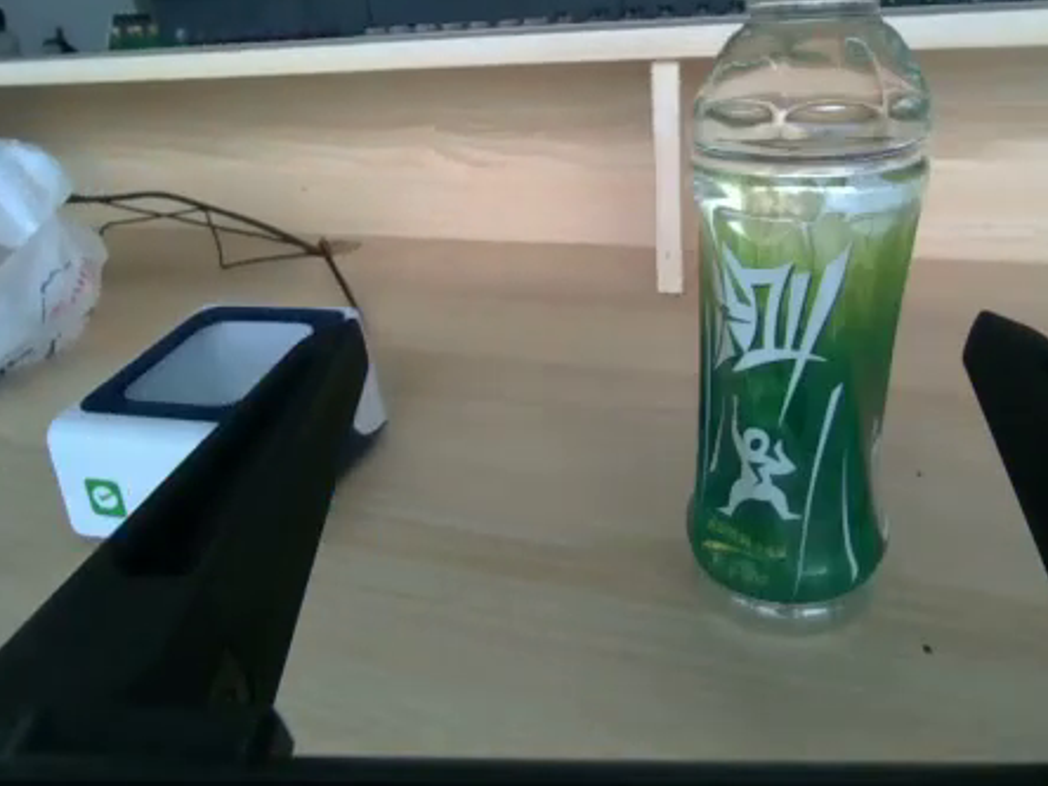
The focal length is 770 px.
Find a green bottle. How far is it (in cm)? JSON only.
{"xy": [810, 161], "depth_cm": 19.4}
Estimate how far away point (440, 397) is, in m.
0.445
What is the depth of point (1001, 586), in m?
0.284
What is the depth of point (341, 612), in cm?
29.7
